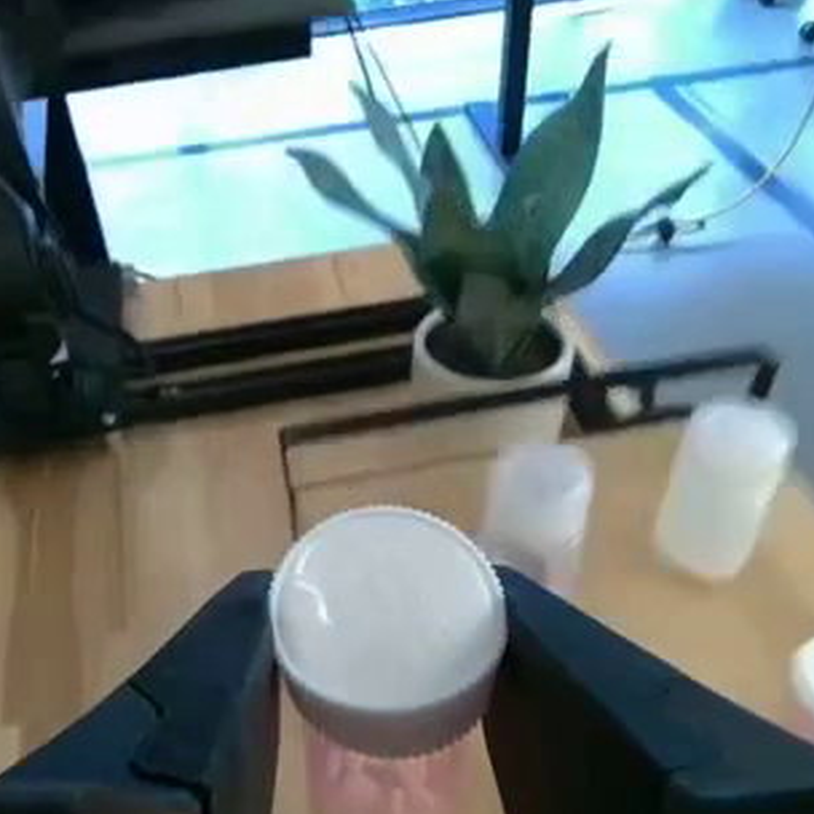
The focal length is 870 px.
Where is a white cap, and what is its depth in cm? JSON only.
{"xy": [386, 598], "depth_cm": 9.3}
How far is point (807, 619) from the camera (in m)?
0.298
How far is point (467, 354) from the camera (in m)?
0.528
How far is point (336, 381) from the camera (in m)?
0.627
